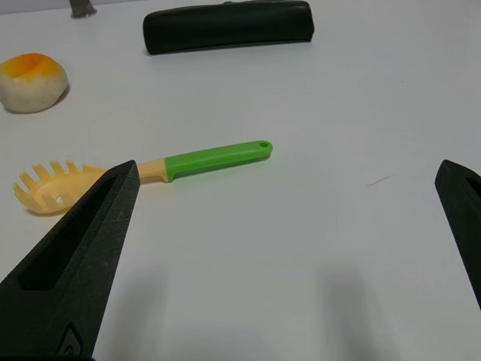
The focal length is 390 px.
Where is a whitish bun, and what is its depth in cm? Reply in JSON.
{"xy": [30, 82], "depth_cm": 37.0}
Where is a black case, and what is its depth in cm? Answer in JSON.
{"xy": [227, 25], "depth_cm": 43.3}
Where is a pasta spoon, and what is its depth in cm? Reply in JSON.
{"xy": [213, 158], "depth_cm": 29.8}
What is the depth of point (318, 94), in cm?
37.2
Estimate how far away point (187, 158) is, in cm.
29.7
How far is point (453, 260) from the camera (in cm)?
23.5
